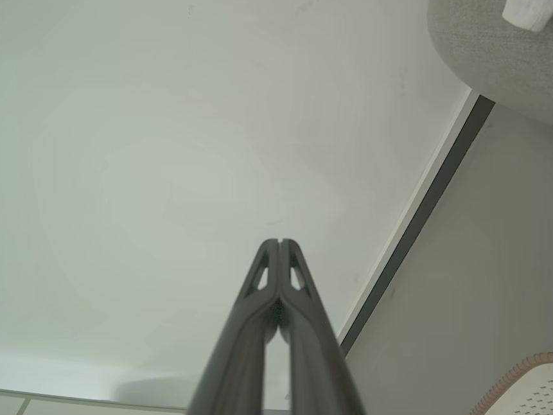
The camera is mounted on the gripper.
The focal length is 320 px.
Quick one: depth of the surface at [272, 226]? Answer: Its depth is about 748 millimeters.
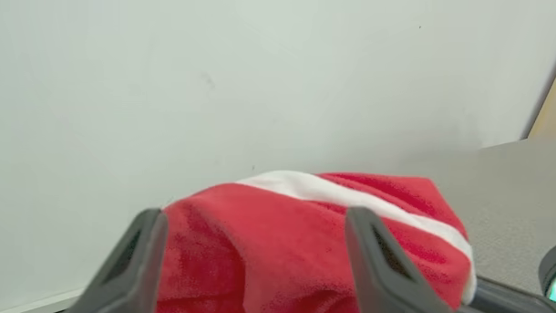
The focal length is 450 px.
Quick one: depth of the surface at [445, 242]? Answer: Its depth is about 138 millimeters.
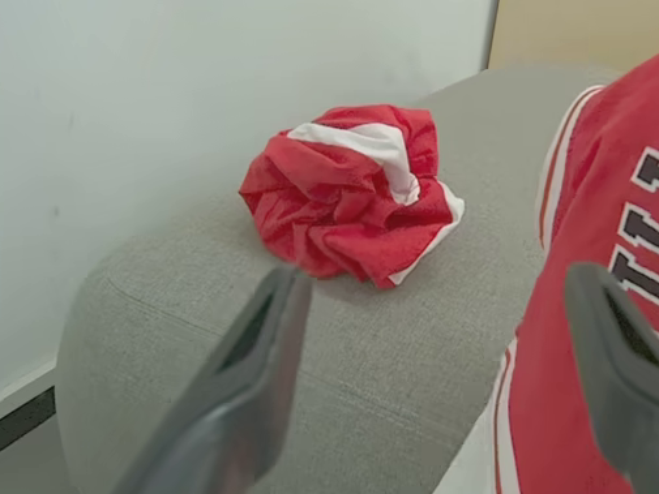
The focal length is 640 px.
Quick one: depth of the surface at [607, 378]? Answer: Its depth is about 82 millimeters.
